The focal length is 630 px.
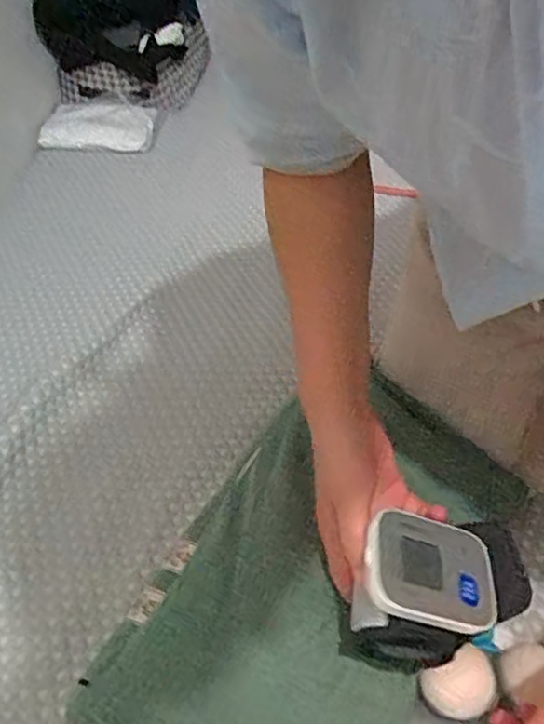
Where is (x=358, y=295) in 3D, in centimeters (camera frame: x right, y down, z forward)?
(6.6, -5.1, 47.6)

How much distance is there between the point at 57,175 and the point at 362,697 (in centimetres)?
106.2

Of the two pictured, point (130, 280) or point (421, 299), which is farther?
point (130, 280)

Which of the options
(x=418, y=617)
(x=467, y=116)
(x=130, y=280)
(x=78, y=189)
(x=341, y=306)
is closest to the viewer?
(x=467, y=116)

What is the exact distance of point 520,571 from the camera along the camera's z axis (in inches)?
16.17

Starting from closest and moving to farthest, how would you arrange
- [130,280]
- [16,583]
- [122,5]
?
[16,583]
[130,280]
[122,5]

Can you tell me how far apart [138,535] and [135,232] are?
23.87 inches

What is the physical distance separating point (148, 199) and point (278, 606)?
2.963 ft

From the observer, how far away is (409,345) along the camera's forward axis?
0.63 metres

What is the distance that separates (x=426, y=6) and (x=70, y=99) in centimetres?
125.5

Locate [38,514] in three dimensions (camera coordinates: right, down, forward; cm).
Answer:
(-23.8, 15.5, 66.2)

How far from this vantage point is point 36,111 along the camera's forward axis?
50.22 inches

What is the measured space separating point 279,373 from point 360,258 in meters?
0.33

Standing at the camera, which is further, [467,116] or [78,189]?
[78,189]

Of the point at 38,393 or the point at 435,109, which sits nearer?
the point at 435,109

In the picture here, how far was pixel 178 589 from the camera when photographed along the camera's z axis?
492mm

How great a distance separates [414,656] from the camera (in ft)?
1.33

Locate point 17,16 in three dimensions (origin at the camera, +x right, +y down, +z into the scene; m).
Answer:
(-0.496, -0.674, 1.205)

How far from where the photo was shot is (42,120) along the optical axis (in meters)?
1.31

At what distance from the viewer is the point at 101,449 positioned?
724 millimetres

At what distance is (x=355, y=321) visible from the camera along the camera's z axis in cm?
47.1

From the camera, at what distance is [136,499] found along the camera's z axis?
677 mm

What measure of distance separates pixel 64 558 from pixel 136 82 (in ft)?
3.39
